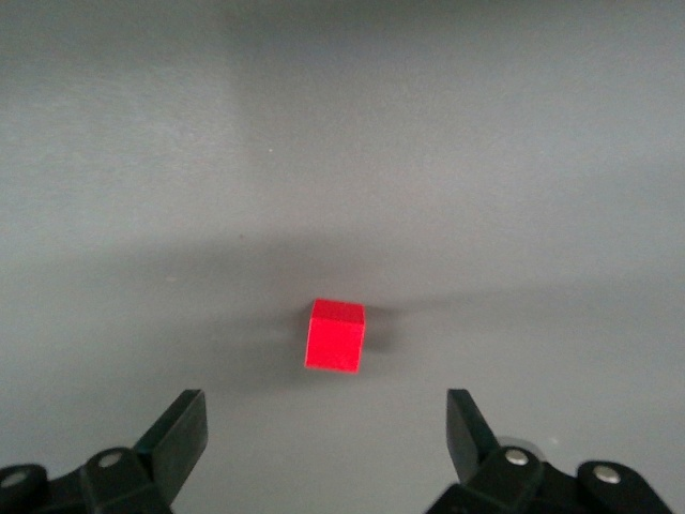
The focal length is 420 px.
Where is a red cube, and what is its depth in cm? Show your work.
Location: (336, 323)
Opposite edges: (331, 369), (340, 301)
Span in the image = √((340 − 331)² + (369 − 301)²) = 69 px
Physical span ≈ 4.5 cm
Distance = focal length × physical span / span in the image = 420 × 4.5 / 69 = 27.4 cm
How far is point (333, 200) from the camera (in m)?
0.271
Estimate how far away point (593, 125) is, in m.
0.259
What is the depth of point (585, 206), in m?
0.271
